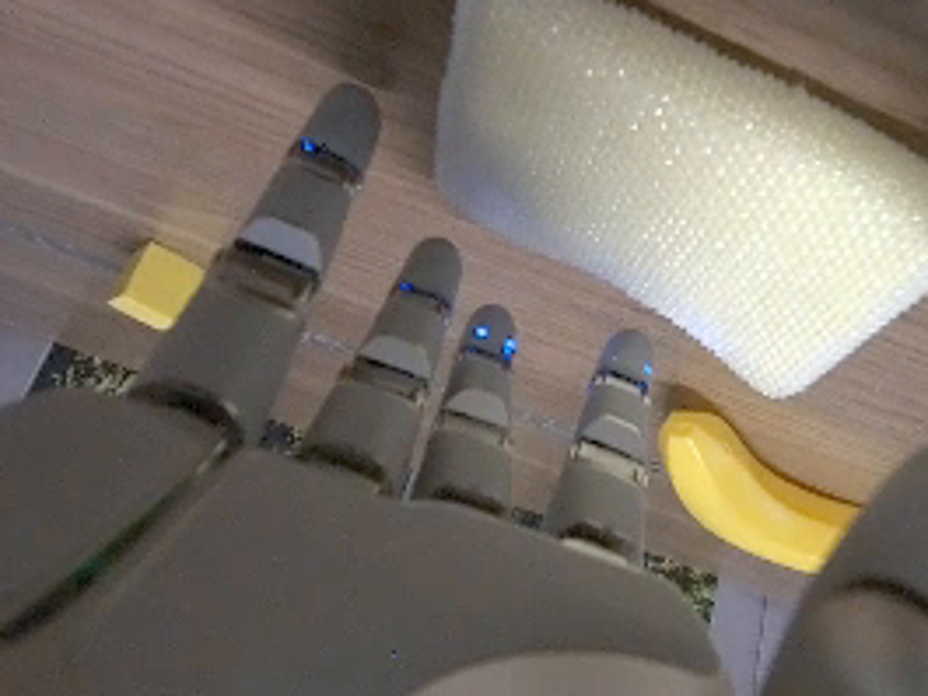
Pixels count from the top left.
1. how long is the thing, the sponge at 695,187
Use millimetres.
103
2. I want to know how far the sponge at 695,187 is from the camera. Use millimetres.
152
